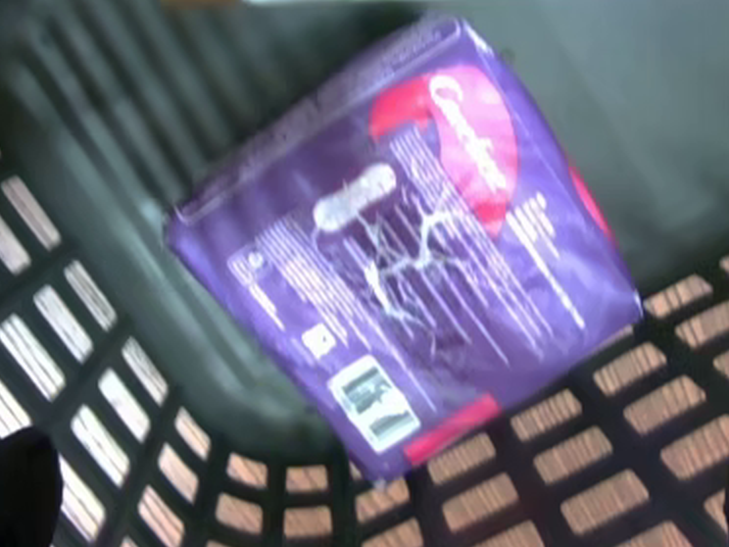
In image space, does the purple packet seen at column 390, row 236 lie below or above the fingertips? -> The purple packet seen at column 390, row 236 appears above the fingertips in the photo.
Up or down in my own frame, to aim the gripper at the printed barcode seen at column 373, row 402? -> The gripper should go down.
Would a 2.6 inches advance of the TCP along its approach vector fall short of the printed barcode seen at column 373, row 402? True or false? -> True.
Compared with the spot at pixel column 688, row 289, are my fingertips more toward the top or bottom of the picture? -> The fingertips are closer to the bottom edge than the spot at pixel column 688, row 289.
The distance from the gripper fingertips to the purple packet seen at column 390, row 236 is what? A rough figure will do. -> Close to 0.12 meters.
